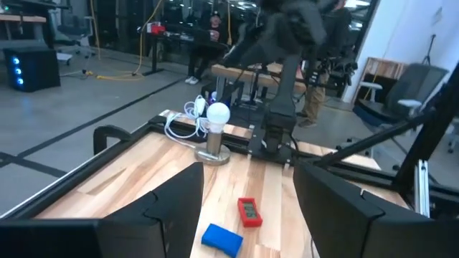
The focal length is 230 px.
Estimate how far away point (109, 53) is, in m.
5.155
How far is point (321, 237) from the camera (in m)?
0.082
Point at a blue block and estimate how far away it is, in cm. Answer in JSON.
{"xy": [219, 239], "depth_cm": 38.1}
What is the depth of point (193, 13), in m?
4.396
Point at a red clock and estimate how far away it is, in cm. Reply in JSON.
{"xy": [252, 221], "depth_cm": 43.4}
